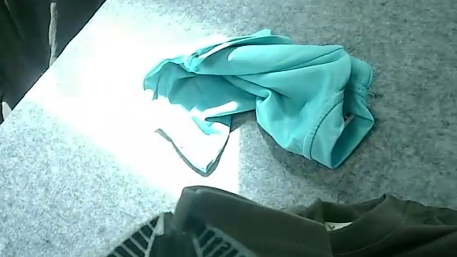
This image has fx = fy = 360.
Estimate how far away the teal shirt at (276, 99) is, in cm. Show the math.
Physical size: about 18.5 cm
Edges: (167, 104), (366, 96)
Size in the image = sqrt((366 - 167)^2 + (104 - 96)^2) = 199 px
Depth = focal length * physical size / size in the image = 360 * 18.5 / 199 = 33.5 cm
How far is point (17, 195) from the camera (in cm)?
39.5
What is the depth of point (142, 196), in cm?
35.9
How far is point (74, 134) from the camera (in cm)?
41.1
